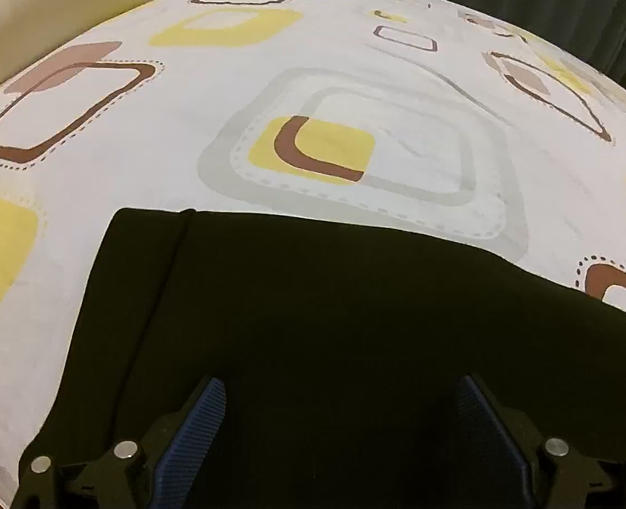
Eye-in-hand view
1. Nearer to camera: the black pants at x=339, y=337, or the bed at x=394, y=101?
The black pants is nearer.
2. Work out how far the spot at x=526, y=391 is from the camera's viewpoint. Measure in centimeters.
The spot at x=526, y=391 sits about 12.0 cm away.
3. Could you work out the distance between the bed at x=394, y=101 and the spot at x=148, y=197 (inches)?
I get 9.4 in.
